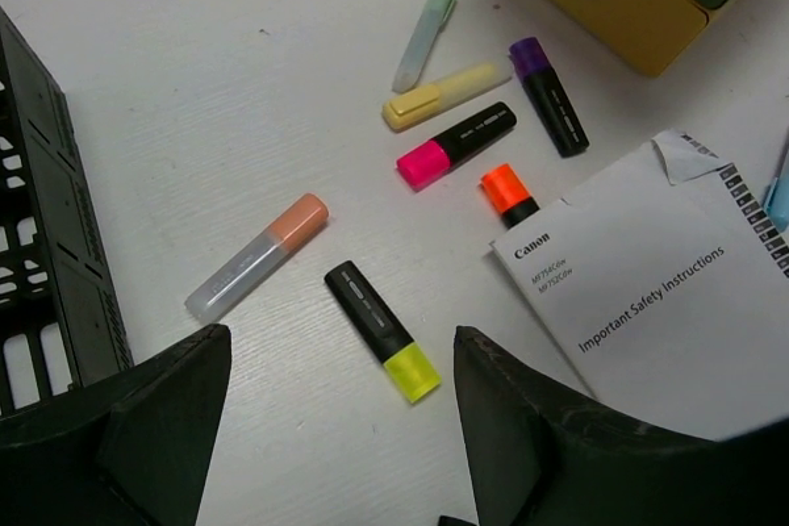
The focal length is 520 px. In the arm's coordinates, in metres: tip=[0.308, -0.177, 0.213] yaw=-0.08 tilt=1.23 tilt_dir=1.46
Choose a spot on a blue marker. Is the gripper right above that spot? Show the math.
Blue marker: at (776, 203)
Where the gripper would land: (320, 408)
Gap right in the picture ~ 0.347 m
Gap up in the picture ~ 0.156 m
Picture right, in the arm's axes = (cos(yaw), sin(yaw)) = (cos(-0.08), sin(-0.08)) = (0.997, -0.080)
Picture up, in the arm's axes = (-sin(yaw), cos(yaw)) = (0.080, 0.997)
Move = gap right * picture right + gap up * picture up = 0.347 * (0.997, -0.080) + 0.156 * (0.080, 0.997) = (0.358, 0.128) m
Target = tip + move = (0.308, -0.177) + (0.358, 0.128) = (0.666, -0.049) m
Distance to move = sqrt(0.358**2 + 0.128**2) = 0.380 m
Lined up (within 0.02 m)? 0.380 >= 0.02, so no
